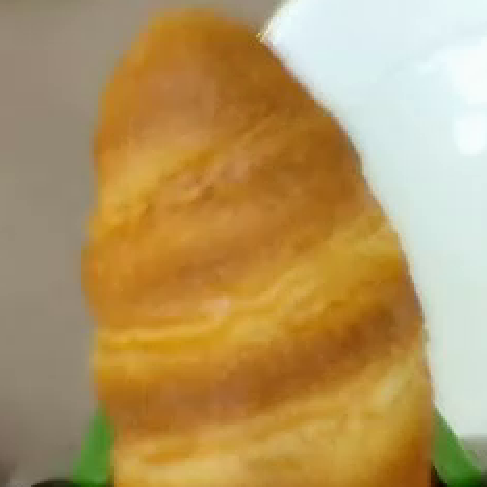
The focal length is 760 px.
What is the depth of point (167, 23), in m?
0.11
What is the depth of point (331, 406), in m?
0.10
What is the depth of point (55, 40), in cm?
29.6
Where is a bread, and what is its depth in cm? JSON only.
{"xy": [263, 381], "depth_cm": 9.5}
